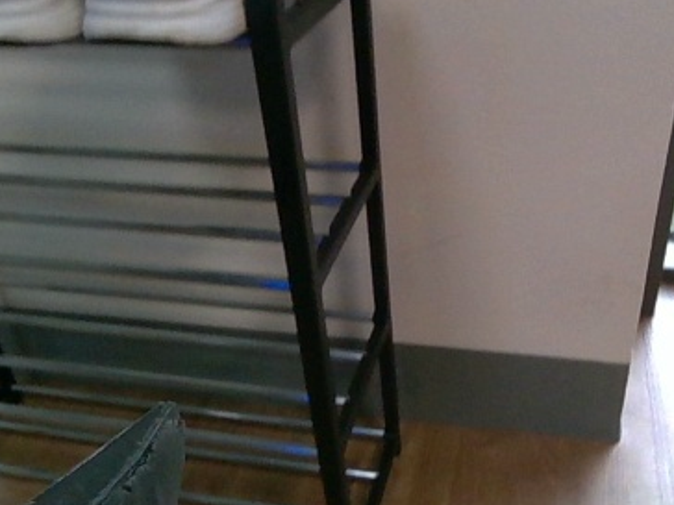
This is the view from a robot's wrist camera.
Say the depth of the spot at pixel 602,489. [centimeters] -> Roughly 71.5 centimeters.
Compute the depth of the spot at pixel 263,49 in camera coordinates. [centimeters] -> I'd say 36.5 centimeters.
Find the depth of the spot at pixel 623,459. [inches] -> 29.2 inches, roughly.
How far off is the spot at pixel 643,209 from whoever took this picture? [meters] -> It's 0.589 meters away.
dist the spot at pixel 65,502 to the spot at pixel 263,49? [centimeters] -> Best guess: 31.1 centimeters.
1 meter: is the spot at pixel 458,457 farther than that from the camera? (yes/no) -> no
